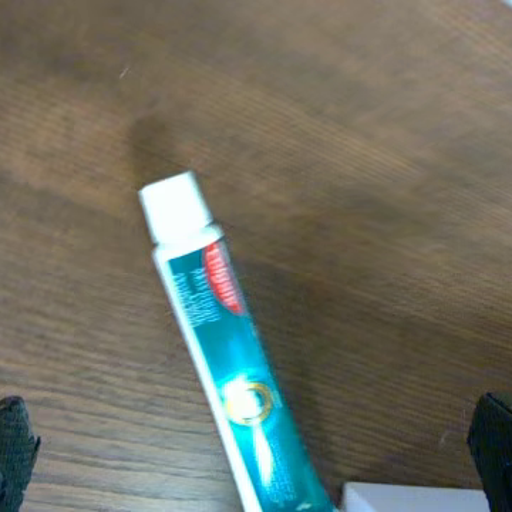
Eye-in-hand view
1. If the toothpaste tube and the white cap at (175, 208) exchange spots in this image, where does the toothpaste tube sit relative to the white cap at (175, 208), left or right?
Left.
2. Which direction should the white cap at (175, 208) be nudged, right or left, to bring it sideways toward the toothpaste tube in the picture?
Right.
